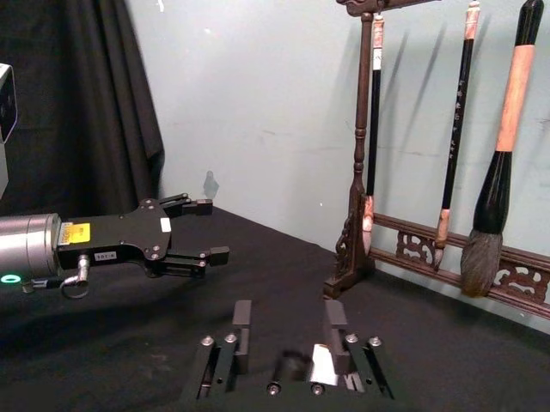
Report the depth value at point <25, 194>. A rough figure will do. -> 79 centimeters.
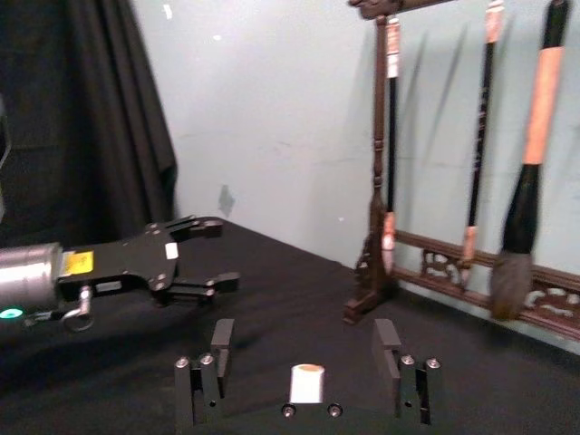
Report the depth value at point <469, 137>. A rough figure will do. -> 37 centimeters.
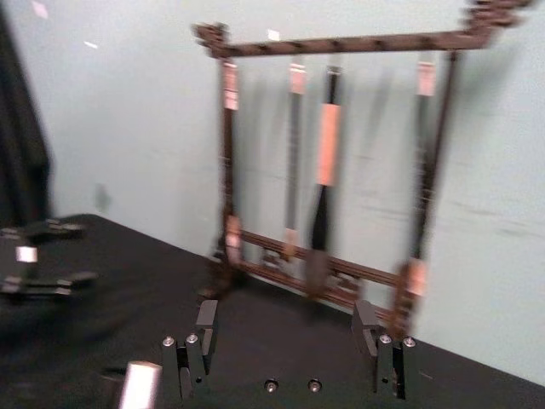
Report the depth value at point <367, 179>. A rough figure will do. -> 40 centimeters.
